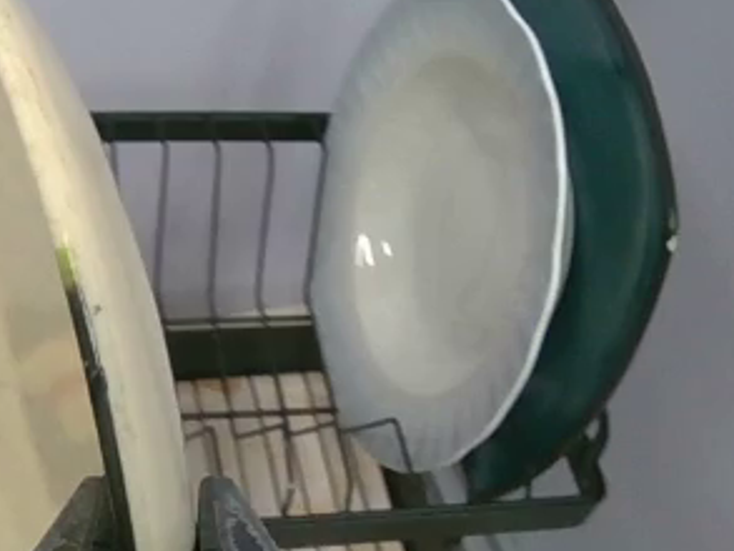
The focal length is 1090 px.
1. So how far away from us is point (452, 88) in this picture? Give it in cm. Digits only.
40
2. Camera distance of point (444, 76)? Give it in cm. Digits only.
41
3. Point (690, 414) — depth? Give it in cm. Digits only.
55
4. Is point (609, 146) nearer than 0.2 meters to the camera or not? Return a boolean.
False
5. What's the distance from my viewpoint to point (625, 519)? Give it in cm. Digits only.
61
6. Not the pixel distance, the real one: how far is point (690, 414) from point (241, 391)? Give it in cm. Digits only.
27
